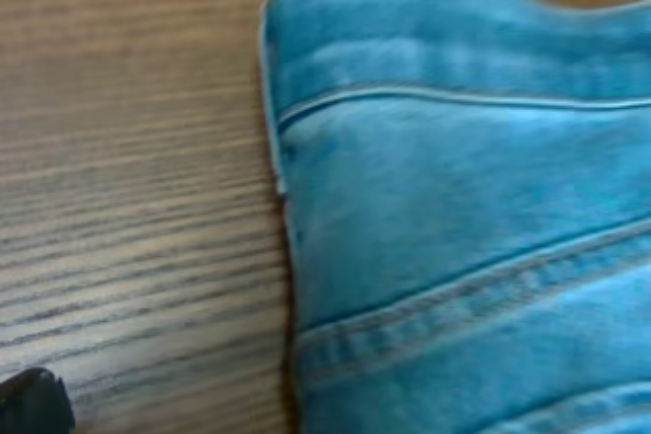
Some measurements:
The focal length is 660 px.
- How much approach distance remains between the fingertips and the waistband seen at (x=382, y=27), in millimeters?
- ~77 mm.
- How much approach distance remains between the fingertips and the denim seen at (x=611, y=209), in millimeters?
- ~64 mm.
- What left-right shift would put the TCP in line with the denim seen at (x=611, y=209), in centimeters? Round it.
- Right 6 cm.
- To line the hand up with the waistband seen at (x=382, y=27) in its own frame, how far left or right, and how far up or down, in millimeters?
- Right 2 mm; up 37 mm.
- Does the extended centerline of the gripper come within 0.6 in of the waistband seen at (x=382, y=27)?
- No.
